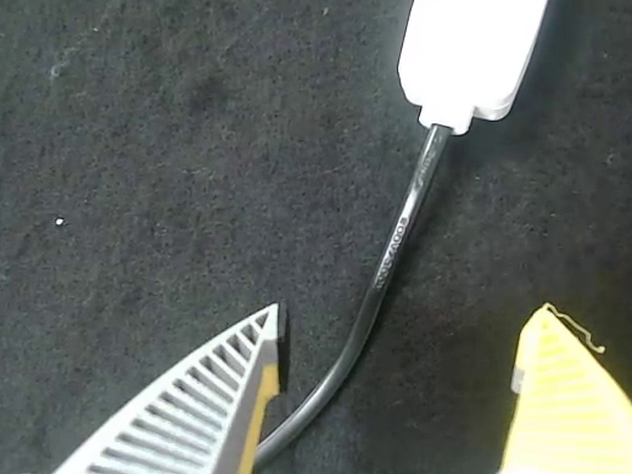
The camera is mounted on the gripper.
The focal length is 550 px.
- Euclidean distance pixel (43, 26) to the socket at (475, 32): 143 mm
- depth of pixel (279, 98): 161 mm
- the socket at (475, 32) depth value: 132 mm
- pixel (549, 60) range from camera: 143 mm
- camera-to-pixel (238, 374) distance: 103 mm
